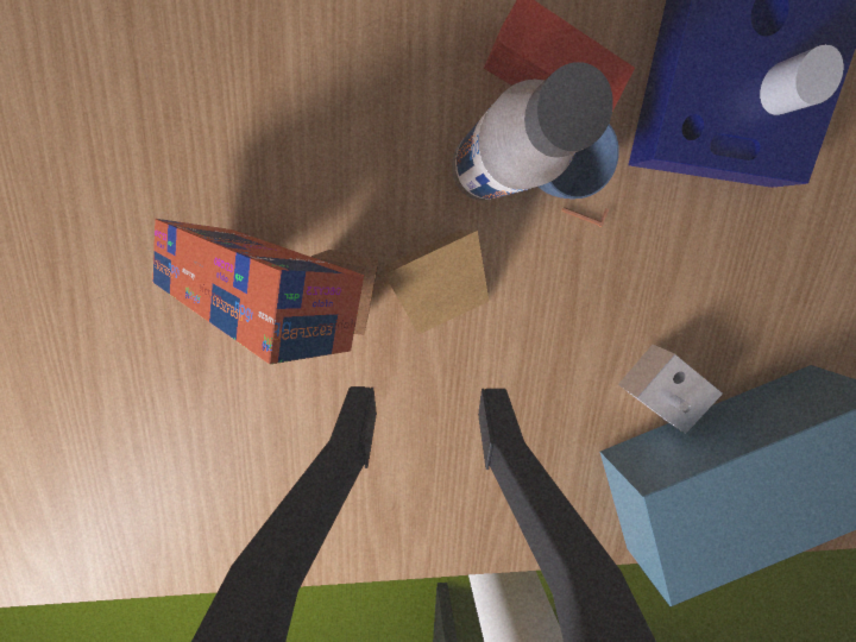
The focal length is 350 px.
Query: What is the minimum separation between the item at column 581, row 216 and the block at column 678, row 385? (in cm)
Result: 11.9 cm
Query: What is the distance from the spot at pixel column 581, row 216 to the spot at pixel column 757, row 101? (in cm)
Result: 13.3 cm
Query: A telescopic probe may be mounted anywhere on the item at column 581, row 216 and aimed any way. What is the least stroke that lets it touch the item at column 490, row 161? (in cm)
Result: 4.7 cm
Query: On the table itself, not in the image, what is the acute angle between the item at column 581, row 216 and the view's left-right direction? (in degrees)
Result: 19 degrees
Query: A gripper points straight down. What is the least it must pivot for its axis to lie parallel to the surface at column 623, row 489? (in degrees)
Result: 0 degrees
